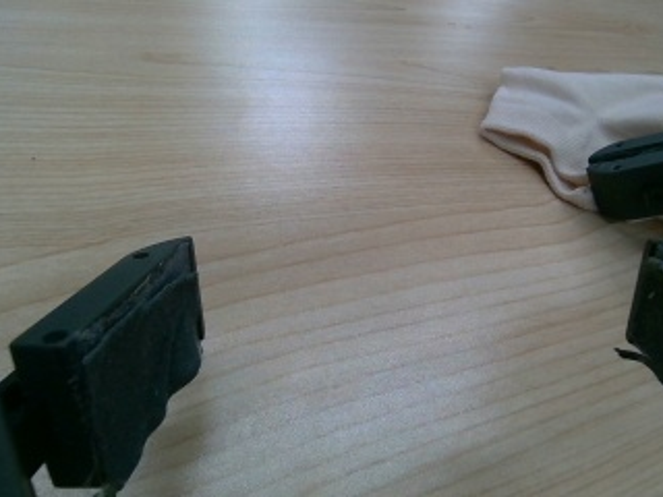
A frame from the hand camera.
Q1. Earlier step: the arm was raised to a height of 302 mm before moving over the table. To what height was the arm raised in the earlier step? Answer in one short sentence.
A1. The arm was raised to 302 mm.

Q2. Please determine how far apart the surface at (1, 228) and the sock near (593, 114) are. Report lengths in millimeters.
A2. 218 millimeters

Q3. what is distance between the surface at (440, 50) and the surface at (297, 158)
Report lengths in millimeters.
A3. 124 millimeters

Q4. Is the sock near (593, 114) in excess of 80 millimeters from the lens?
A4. yes

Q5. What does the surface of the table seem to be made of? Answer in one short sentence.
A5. It seems to be made of wood or a wood-look laminate.

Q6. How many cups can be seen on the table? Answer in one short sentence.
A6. There are no cups in view.

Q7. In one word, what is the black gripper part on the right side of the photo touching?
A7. Fabric

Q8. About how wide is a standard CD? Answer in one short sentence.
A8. A standard CD is about 12 centimetres across.

